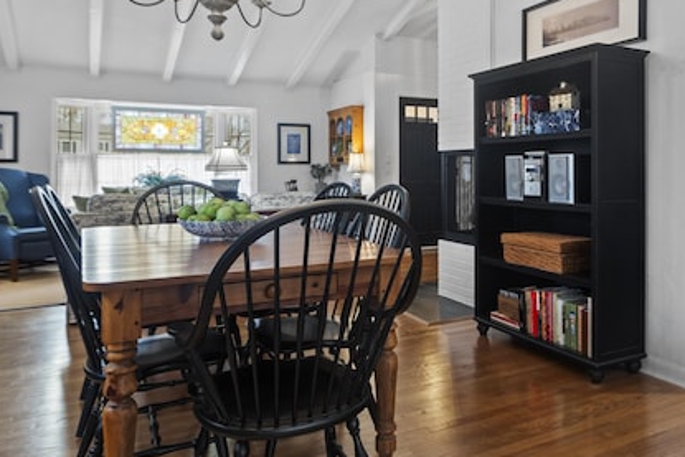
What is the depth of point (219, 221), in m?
2.21
